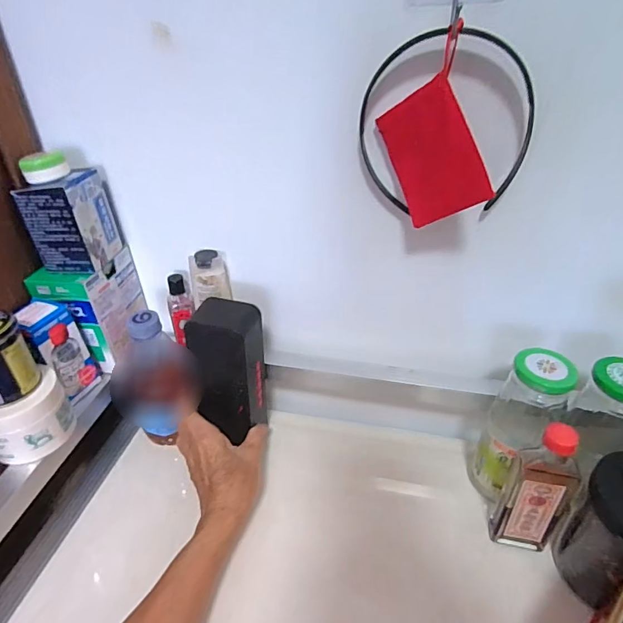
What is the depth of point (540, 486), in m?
0.371
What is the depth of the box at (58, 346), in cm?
42.9
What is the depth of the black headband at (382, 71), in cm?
34.8
